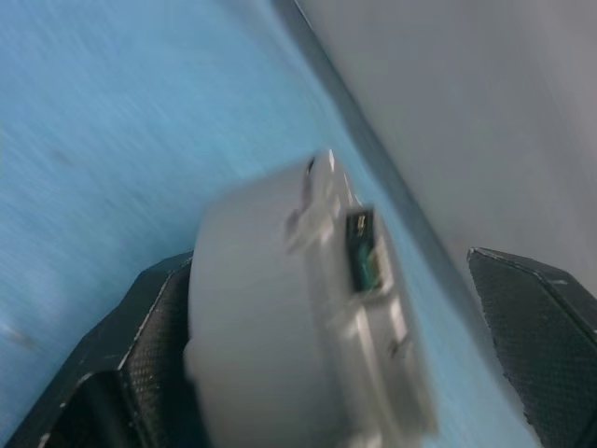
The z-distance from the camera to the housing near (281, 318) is 6.6 cm.
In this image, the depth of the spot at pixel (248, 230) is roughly 7.7 cm.
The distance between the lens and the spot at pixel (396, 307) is 7.3 cm.
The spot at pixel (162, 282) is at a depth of 7.4 cm.
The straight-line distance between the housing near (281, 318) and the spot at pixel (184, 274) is 2.6 cm.
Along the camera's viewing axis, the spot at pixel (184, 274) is 8.0 cm out.
